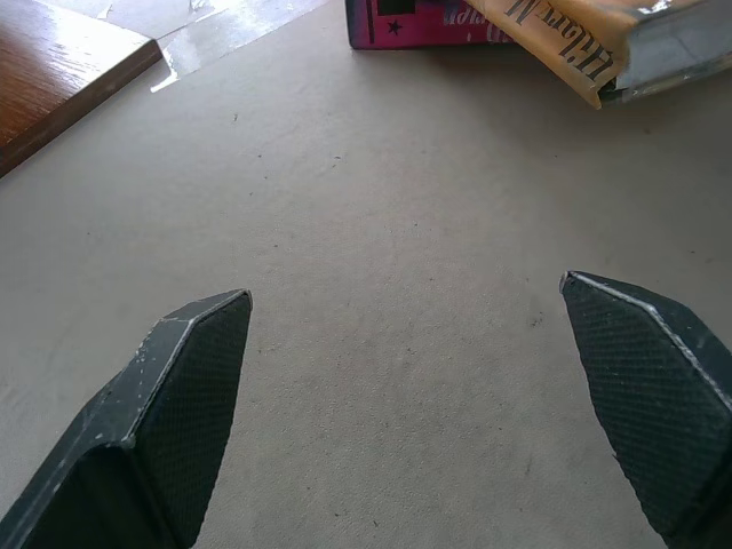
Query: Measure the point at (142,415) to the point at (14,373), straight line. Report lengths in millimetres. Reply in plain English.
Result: The point at (142,415) and the point at (14,373) sit about 114 mm from each other.
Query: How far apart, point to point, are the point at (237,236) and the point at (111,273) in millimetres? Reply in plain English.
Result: The 3D distance between the point at (237,236) and the point at (111,273) comes to 45 mm.
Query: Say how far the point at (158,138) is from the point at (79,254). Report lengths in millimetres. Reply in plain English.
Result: distance from the point at (158,138) to the point at (79,254) is roughly 62 mm
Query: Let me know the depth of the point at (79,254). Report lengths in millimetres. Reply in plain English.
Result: In camera coordinates, the point at (79,254) has a depth of 162 mm.
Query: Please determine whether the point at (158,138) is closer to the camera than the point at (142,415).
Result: no
